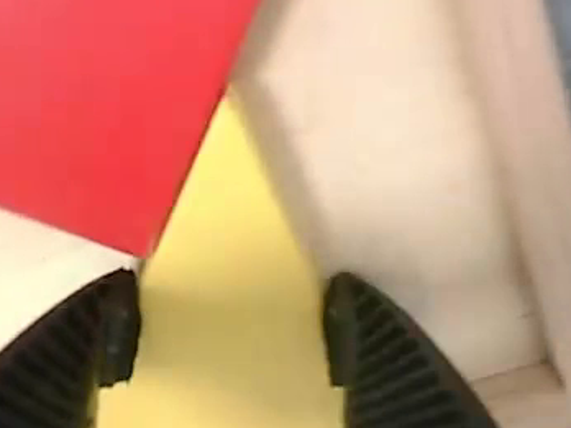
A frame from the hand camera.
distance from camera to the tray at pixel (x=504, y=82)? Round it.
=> Roughly 10 cm.
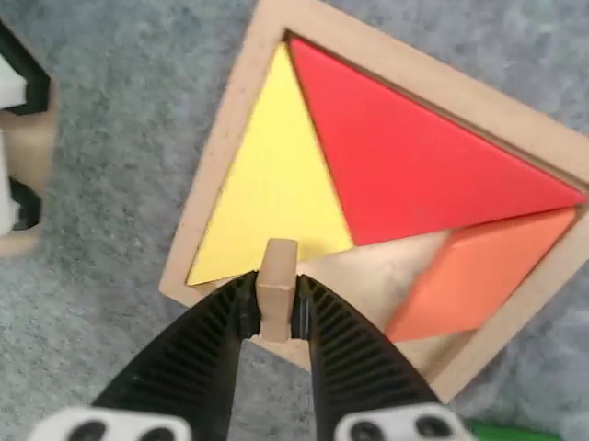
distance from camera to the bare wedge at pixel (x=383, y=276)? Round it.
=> Roughly 15 cm.
